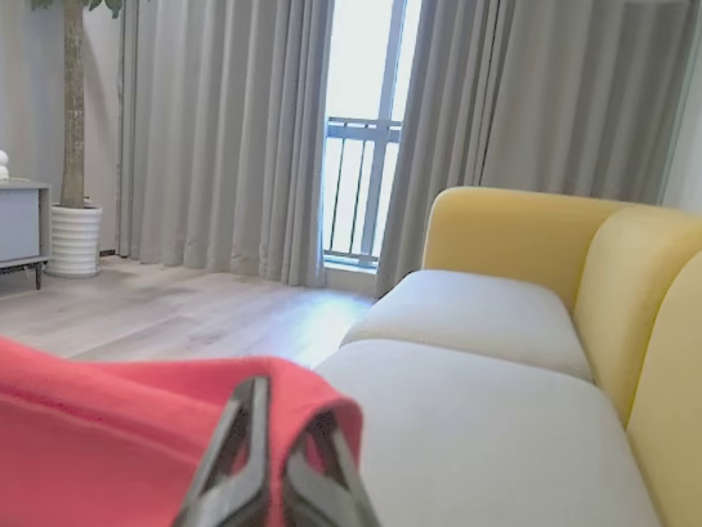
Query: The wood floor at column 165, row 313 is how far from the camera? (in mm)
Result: 2690 mm
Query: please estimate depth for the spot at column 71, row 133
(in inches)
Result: 125.8 in
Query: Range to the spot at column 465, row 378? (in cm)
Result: 110.5 cm
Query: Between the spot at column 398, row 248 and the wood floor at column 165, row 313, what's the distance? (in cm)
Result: 139.3 cm
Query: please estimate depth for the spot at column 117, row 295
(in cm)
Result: 292.5 cm
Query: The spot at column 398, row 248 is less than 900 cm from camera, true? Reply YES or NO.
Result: YES
